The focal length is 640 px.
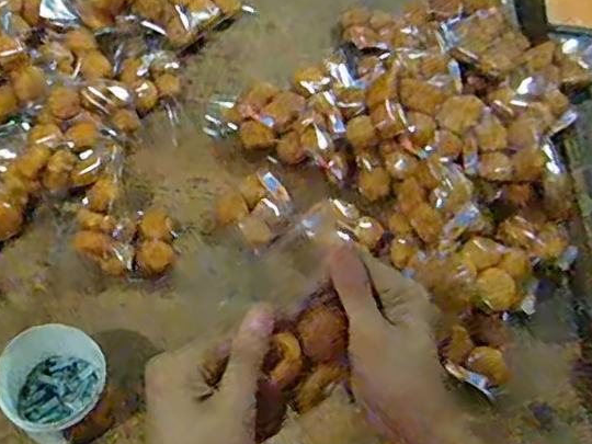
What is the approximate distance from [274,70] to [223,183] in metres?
0.25

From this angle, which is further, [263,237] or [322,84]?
[322,84]

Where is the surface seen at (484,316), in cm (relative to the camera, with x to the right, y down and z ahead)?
(24.0, 12.3, 87.7)

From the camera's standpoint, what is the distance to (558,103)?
1.05 m

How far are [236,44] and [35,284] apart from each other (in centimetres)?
53.9

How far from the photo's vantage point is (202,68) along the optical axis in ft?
3.45

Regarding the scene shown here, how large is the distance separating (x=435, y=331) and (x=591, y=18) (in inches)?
27.86

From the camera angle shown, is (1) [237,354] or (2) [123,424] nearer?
(1) [237,354]

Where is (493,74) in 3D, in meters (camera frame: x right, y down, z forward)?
(0.307, -0.234, 1.070)

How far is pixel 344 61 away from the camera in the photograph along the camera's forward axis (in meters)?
1.08

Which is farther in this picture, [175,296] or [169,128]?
[169,128]

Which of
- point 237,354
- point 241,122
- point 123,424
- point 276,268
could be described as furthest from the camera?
point 241,122

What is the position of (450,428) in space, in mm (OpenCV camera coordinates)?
(186, 255, 827)

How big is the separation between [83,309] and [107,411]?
0.13 metres

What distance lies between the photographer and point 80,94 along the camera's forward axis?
2.956 ft

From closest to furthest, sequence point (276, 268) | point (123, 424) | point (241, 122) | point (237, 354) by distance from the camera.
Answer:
point (237, 354) → point (123, 424) → point (276, 268) → point (241, 122)

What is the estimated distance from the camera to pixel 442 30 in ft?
3.52

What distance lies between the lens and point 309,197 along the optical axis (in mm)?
937

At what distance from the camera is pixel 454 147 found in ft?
3.08

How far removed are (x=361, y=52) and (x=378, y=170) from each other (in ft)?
0.90

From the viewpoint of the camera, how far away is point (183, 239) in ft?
2.88

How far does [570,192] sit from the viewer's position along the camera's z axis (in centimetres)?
97.8

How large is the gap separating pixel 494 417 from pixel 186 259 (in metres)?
0.44
